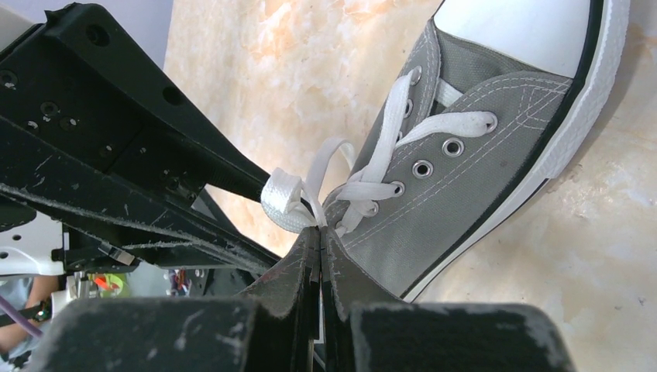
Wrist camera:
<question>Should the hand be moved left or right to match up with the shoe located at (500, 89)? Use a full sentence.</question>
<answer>With the gripper as reference, the shoe located at (500, 89) sits to the right.</answer>
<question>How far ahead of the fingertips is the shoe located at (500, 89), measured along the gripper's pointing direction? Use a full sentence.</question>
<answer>The fingertips would draw level with the shoe located at (500, 89) after a forward move of 36 millimetres.</answer>
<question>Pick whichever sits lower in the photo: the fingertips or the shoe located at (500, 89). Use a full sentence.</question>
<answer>In the photo, the fingertips appear lower than the shoe located at (500, 89).</answer>
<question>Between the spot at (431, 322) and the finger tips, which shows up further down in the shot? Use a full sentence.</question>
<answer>The spot at (431, 322) is further down in the shot.</answer>
